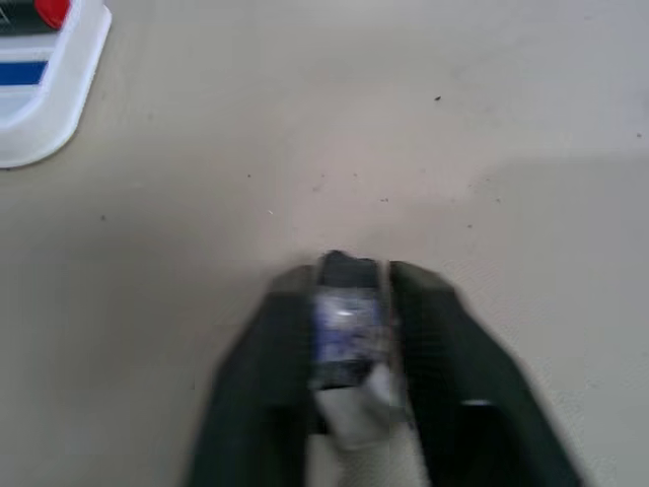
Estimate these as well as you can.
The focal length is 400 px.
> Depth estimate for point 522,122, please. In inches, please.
~5.0in
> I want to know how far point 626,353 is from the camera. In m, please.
~0.094m
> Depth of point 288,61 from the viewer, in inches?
~5.5in
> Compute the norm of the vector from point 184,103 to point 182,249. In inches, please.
~2.1in
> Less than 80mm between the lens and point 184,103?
nope
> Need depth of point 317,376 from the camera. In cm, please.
~7.8cm
